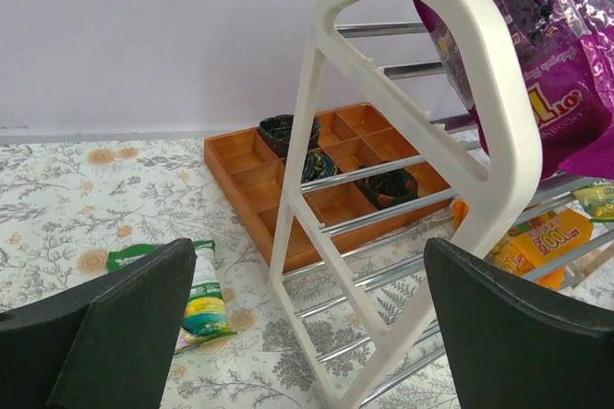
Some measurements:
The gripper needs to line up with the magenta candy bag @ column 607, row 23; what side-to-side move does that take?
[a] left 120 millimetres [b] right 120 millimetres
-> b
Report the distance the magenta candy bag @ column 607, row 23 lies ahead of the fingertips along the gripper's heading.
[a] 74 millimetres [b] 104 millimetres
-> a
